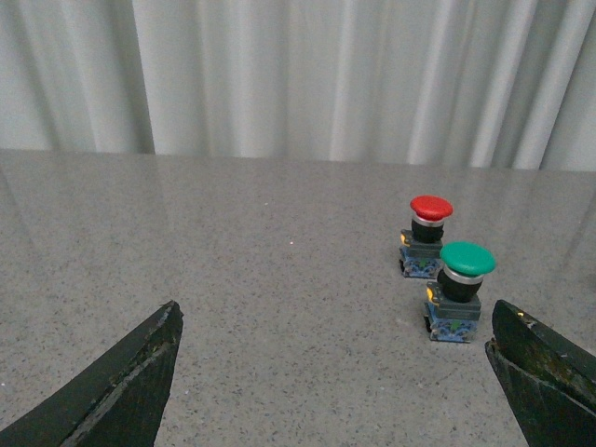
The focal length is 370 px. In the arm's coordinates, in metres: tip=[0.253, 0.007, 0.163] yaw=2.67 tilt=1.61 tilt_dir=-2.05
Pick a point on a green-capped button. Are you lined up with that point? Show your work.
Green-capped button: at (470, 260)
Where the gripper would land if lowered straight down: below the image
Gap right in the image ≈ 0.117 m
Gap up in the image ≈ 0.142 m
Image right, in the arm's axes = (cos(yaw), sin(yaw)) = (cos(2.67), sin(2.67)) = (-0.891, 0.454)
Image up, in the arm's axes = (-sin(yaw), cos(yaw)) = (-0.454, -0.891)
Move = gap right * image right + gap up * image up = 0.117 * (-0.891, 0.454) + 0.142 * (-0.454, -0.891) = (-0.169, -0.073) m
Goal = tip + move = (0.253, 0.007) + (-0.169, -0.073) = (0.084, -0.066) m
Length of the move = sqrt((-0.169)^2 + (-0.073)^2) = 0.184 m
Lined up (within 0.02 m)? 0.184 >= 0.02, so no
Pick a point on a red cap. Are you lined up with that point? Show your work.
Red cap: at (433, 209)
Where the gripper would land if lowered straight down: below the image
Gap right in the image ≈ 0.119 m
Gap up in the image ≈ 0.227 m
Image right, in the arm's axes = (cos(yaw), sin(yaw)) = (cos(2.67), sin(2.67)) = (-0.891, 0.454)
Image up, in the arm's axes = (-sin(yaw), cos(yaw)) = (-0.454, -0.891)
Move = gap right * image right + gap up * image up = 0.119 * (-0.891, 0.454) + 0.227 * (-0.454, -0.891) = (-0.209, -0.148) m
Goal = tip + move = (0.253, 0.007) + (-0.209, -0.148) = (0.044, -0.141) m
Length of the move = sqrt((-0.209)^2 + (-0.148)^2) = 0.256 m
Lined up (within 0.02 m)? 0.256 >= 0.02, so no
